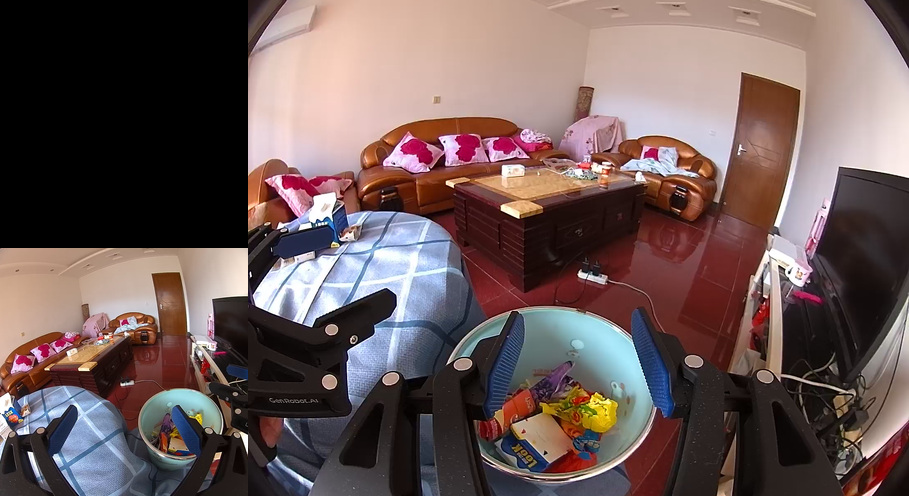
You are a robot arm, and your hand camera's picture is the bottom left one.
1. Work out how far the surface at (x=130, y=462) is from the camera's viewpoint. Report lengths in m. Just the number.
0.162
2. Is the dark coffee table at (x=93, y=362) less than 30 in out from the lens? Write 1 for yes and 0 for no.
0
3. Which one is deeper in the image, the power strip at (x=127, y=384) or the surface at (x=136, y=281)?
surface at (x=136, y=281)
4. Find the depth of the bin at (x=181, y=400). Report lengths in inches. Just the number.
12.8
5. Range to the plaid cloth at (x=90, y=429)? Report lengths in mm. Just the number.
232
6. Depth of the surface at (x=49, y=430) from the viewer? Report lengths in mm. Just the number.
64
